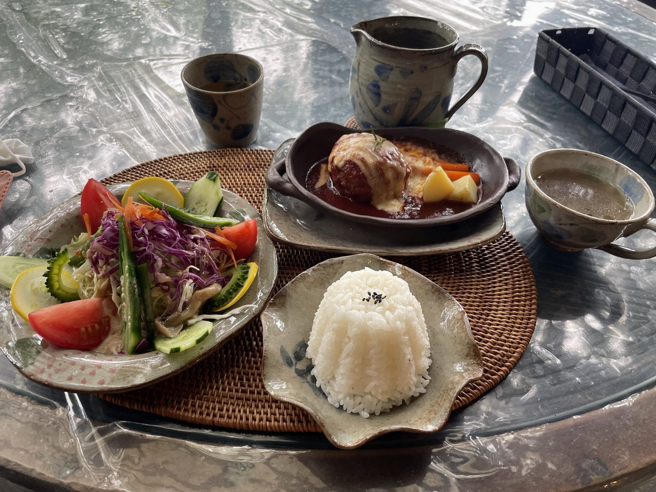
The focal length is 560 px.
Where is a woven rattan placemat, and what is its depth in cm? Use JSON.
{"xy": [241, 359], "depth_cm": 42.6}
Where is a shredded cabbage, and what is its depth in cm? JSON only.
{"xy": [162, 258], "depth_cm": 45.1}
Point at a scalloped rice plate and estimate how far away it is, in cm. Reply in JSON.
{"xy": [298, 366], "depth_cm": 39.6}
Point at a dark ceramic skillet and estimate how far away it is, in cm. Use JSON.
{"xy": [451, 138], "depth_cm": 58.0}
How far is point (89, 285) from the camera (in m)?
0.439
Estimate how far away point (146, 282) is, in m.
0.436
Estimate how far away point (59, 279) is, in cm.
43.1
